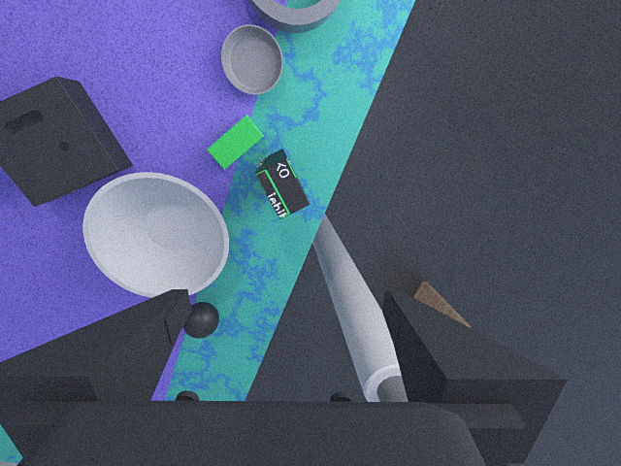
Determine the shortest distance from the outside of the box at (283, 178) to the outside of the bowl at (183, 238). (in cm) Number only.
5.4
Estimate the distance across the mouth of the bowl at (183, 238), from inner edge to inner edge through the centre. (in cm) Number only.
12.4
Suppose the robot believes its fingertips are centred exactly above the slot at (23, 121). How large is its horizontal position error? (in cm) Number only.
22.7
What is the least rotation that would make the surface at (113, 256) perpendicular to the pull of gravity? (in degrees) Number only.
54
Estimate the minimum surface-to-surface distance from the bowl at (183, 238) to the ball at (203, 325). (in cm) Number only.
3.4
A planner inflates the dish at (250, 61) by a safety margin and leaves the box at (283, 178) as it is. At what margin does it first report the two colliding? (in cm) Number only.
5.5
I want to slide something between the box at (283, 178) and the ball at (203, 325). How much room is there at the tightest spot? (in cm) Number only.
15.7
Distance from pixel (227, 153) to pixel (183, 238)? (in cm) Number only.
11.1
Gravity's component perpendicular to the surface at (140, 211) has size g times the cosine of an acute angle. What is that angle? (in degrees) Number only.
42
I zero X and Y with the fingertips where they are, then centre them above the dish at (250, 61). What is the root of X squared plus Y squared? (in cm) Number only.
12.7
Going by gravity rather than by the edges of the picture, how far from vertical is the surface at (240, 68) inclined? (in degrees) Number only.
90
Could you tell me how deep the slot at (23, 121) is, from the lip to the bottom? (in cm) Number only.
0.6
